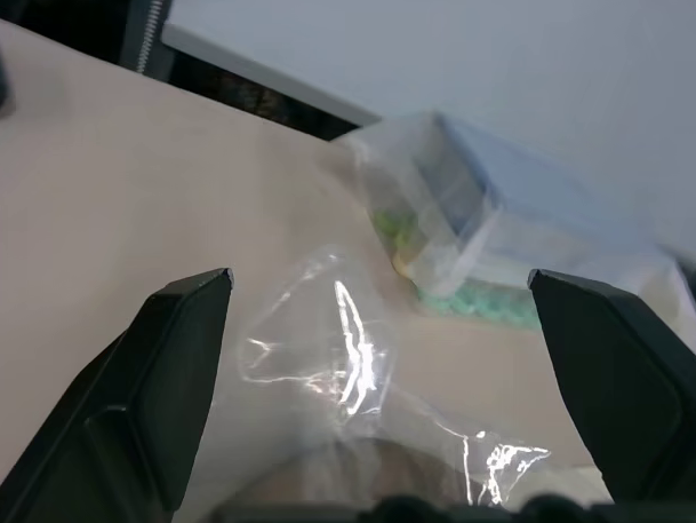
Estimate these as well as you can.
### distance from point (414,307) to point (670,375) in cm?
Around 31.1 cm.

### Point (605,322) — depth in cm?
Around 7.6 cm.

### How far apart are point (370,236) and point (145,515) in real space, point to point in cm?
Around 35.9 cm.

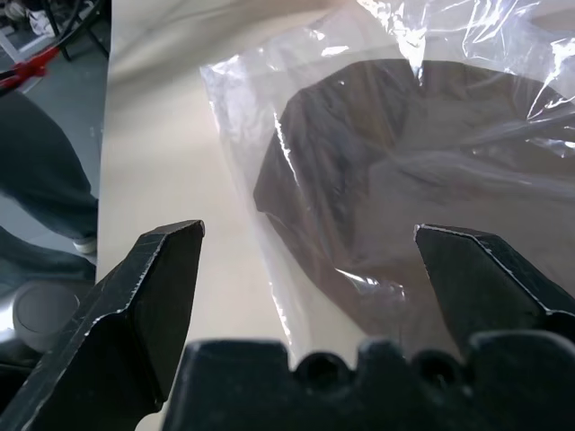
### distance from point (309,294) to point (208,34) in cm?
Around 33.9 cm.

### Point (226,200) — depth in cm?
Around 25.1 cm.

### How far apart are point (152,113) and point (291,329) in real space, point to point in cm?
Around 24.2 cm.

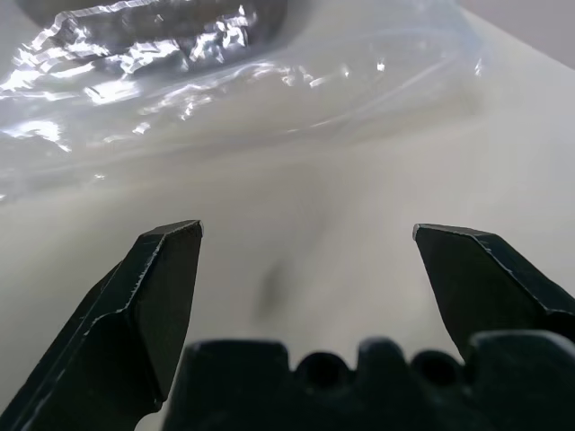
### distance from point (173,78) to the bag at pixel (225,81) in cm?
Around 2.9 cm.

### Point (284,148) — depth in cm?
Around 18.5 cm.

### How far apart are point (294,27) and point (508,323) in real space, point to point in cm?
Around 20.6 cm.

